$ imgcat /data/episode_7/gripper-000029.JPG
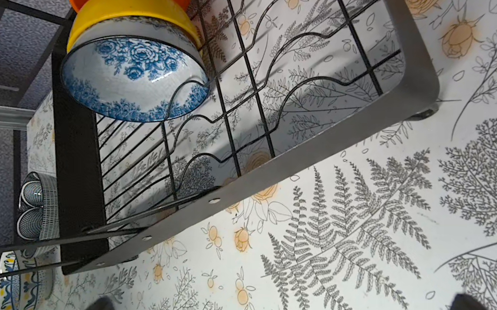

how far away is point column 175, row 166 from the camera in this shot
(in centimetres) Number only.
37.9
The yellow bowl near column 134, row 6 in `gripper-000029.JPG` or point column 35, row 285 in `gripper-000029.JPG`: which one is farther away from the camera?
point column 35, row 285 in `gripper-000029.JPG`
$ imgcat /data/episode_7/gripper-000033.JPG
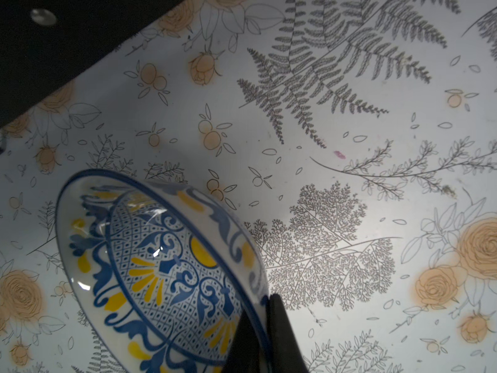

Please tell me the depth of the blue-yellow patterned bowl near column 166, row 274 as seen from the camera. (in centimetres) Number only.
13.5
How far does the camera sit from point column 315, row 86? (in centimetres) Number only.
13.2
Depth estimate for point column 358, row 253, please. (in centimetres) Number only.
14.2
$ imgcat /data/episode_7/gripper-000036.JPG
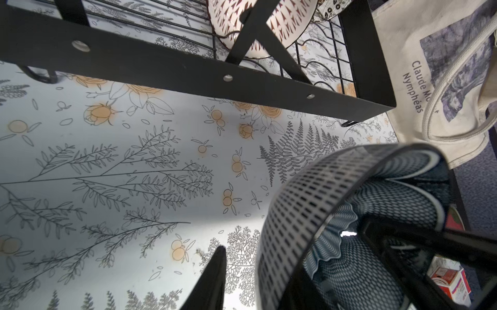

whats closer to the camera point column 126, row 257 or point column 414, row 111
point column 126, row 257
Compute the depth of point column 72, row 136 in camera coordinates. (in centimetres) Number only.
13.9
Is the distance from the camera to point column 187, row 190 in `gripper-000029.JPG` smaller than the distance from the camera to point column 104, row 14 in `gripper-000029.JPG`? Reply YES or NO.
NO
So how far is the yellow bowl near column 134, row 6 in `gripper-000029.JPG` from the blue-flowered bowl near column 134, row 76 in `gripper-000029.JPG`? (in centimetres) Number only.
9.1
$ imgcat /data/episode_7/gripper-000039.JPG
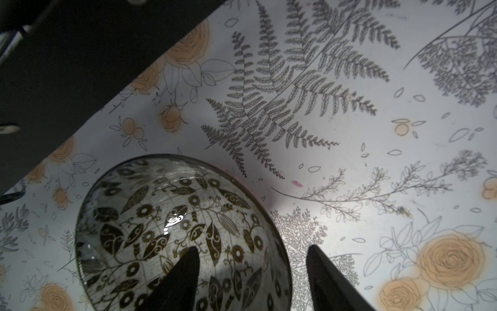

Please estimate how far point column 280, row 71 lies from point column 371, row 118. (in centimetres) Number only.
6.5
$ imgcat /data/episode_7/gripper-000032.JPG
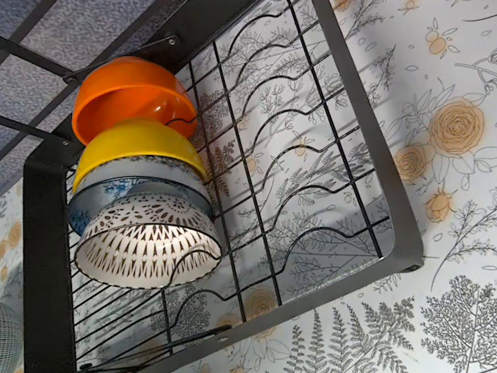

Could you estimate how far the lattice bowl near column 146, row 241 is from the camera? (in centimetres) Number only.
41.3
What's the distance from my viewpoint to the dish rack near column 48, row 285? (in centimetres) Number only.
50.0
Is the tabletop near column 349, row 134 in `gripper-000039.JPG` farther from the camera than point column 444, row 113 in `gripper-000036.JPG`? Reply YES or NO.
NO
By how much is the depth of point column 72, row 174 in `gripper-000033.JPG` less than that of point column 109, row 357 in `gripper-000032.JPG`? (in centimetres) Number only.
31.2
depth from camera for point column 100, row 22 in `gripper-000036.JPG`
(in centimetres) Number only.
16.4
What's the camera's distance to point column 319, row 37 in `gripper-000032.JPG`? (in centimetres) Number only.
37.6
